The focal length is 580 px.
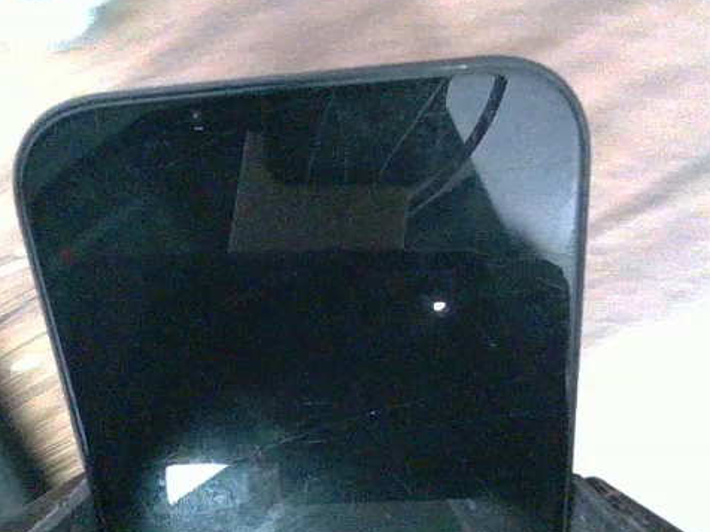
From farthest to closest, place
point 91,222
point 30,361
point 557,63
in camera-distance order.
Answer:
point 30,361 → point 557,63 → point 91,222

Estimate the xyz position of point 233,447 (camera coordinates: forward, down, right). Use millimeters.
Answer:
(80, 26, -17)

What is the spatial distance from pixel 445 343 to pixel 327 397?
1.8 cm

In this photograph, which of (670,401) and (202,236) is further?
(670,401)

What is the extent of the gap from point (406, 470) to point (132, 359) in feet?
0.136

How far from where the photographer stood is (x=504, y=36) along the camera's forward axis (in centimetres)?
11.6

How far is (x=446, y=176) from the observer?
0.242 ft

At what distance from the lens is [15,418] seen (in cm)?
14.7

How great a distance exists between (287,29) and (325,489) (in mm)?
90

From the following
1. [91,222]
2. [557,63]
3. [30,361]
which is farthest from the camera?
[30,361]

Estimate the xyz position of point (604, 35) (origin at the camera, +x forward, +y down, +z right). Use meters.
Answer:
(0.113, -0.043, 0.047)

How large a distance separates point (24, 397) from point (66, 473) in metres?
0.023

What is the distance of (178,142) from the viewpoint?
7.2cm

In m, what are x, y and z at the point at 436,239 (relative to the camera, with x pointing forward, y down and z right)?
(0.076, -0.003, 0.010)

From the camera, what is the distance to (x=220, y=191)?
73 millimetres

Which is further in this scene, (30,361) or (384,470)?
(30,361)

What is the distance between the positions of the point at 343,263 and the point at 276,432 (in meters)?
0.026

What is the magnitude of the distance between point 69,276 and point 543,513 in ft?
0.245

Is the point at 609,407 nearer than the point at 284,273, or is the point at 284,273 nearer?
the point at 284,273

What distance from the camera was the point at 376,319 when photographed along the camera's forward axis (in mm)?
77

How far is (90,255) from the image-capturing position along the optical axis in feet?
0.247

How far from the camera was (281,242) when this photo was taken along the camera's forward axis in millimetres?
75

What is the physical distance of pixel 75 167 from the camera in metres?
0.073
